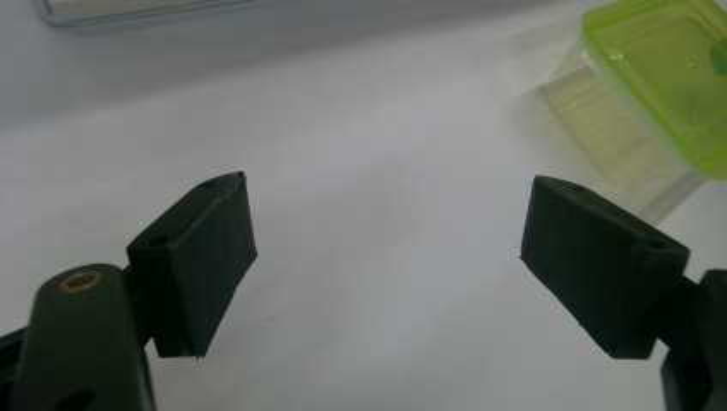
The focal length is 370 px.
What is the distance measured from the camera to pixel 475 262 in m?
0.182

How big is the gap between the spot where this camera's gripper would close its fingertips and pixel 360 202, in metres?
0.069

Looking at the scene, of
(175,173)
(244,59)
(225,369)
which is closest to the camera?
(225,369)

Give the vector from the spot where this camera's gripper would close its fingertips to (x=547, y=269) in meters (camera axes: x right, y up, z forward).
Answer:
(0.044, -0.022, -0.009)

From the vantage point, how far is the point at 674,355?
70 mm

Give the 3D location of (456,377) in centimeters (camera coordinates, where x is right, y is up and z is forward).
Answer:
(3.9, -7.2, 15.6)

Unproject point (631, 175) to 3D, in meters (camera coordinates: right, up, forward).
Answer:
(0.178, 0.020, 0.246)

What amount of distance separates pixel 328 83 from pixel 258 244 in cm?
9.7

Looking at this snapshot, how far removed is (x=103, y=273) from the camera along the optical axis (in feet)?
0.224

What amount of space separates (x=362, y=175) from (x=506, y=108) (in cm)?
11.5

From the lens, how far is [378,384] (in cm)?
14.6

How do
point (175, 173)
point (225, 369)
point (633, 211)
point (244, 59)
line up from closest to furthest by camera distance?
point (225, 369)
point (175, 173)
point (244, 59)
point (633, 211)

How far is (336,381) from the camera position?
0.142 meters

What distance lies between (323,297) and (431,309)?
0.160 ft

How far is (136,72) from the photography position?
6.66 inches

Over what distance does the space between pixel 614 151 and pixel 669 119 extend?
5.8cm

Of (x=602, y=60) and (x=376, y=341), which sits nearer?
(x=376, y=341)

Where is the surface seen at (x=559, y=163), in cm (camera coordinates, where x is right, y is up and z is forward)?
(12.2, 2.6, 23.0)

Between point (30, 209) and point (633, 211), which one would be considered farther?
point (633, 211)

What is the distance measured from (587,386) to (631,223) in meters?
0.134

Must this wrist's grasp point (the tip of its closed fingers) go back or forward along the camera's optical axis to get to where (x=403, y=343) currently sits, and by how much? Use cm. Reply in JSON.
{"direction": "forward", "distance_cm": 4.7}

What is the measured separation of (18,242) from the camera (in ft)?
0.425

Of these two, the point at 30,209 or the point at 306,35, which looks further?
the point at 306,35

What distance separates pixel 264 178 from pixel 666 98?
0.215m

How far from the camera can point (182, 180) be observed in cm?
15.5

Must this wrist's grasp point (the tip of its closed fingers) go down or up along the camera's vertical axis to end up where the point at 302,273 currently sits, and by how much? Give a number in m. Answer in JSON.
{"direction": "down", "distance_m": 0.033}

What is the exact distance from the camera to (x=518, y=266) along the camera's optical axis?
0.189 meters
